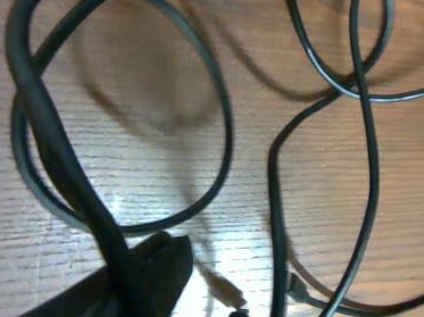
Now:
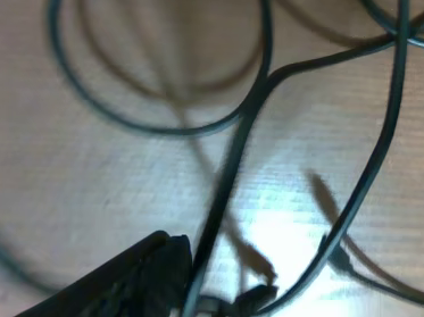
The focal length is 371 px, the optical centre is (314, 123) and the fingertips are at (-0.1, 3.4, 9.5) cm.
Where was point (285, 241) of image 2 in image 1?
[249, 274]
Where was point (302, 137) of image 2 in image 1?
[259, 182]
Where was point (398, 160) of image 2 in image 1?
[339, 195]
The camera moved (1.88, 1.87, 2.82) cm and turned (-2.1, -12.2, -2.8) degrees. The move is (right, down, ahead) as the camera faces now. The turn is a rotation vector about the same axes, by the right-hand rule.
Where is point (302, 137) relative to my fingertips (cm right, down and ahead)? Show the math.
Match in image 1: (259, 182)
Lens distortion: small
Corrected for the turn = (259, 182) rotated by (2.1, 12.2, 2.8) degrees = (336, 167)
Shift in x = 336 − 302 = 34 px
Pixels from centre = 336 − 314 = 22 px
Depth = (focal length × move right − pixels from centre × move ahead) / shift = (371 × 1.88 − 22 × 2.82) / 34 = (697.48 − 62.04) / 34 = 635.44 / 34 = 18.7 cm
Right of the camera = (x − centre x) × depth / focal length = (302 − 314) × 18.7 / 371 = -0.6 cm
Down from the camera = (y − centre y) × depth / focal length = (137 − 123) × 18.7 / 371 = 0.7 cm
From the fingertips = (right, down, depth) − fingertips = (-0.6, 0.7, 18.7) − (-0.1, 3.4, 9.5) = (-0.5, -2.7, 9.2) cm
Would the fingertips close on that exact spot? no
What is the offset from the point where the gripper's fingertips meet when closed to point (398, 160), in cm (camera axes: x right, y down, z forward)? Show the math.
Match in image 1: (339, 195)
Lens distortion: small
Corrected for the turn = (339, 195) rotated by (2.1, 12.2, 2.8) degrees = (417, 186)
Shift in y = 186 − 160 = 26 px
Pixels from centre = 186 − 123 = 63 px
Depth = (focal length × move down − pixels from centre × move ahead) / shift = (371 × 1.87 − 63 × 2.82) / 26 = (693.77 − 177.66) / 26 = 516.11 / 26 = 19.9 cm
Right of the camera = (x − centre x) × depth / focal length = (398 − 314) × 19.9 / 371 = 4.5 cm
Down from the camera = (y − centre y) × depth / focal length = (160 − 123) × 19.9 / 371 = 2.0 cm
From the fingertips = (right, down, depth) − fingertips = (4.5, 2.0, 19.9) − (-0.1, 3.4, 9.5) = (4.6, -1.4, 10.4) cm
Would the fingertips close on that exact spot? no
